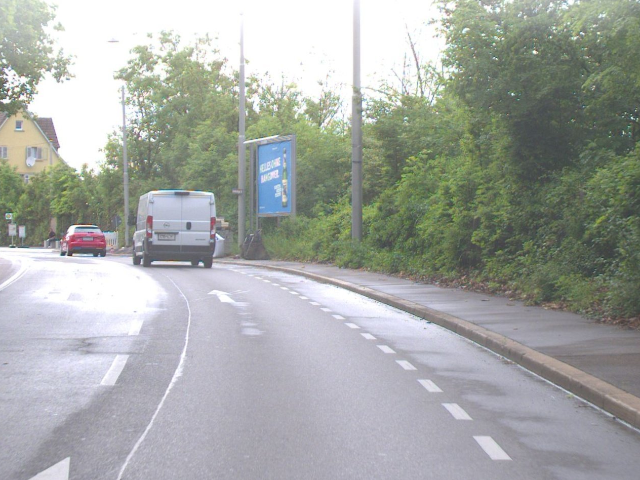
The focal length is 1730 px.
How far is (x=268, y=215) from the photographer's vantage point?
65.9m

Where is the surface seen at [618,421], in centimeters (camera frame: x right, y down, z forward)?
(216, 130, 1259)

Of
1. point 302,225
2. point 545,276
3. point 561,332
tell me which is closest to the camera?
point 561,332

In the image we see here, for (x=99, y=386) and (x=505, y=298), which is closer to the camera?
(x=99, y=386)

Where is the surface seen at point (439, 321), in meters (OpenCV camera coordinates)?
(1.61, 1.09, 23.39)

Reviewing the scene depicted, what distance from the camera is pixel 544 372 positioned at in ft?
53.7

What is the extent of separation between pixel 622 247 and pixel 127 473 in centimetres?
1531

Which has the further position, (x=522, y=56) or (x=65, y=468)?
(x=522, y=56)

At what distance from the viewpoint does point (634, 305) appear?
70.0 feet

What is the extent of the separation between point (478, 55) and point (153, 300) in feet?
22.3

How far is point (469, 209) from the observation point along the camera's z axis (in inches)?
1365

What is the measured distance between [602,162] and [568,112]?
2.54 m

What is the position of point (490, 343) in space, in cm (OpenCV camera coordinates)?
(192, 116, 1958)

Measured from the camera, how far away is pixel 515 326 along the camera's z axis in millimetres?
20669

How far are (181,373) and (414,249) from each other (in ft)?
79.6

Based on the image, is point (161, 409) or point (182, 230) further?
point (182, 230)

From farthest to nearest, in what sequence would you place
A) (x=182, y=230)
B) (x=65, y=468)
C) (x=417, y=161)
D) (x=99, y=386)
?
1. (x=182, y=230)
2. (x=417, y=161)
3. (x=99, y=386)
4. (x=65, y=468)

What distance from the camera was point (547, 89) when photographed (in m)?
28.2

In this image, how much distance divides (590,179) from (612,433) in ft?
49.1

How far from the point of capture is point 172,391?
13.8 metres

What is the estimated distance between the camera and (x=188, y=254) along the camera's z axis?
49.6 m

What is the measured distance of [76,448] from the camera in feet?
34.5

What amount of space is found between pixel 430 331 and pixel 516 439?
975cm
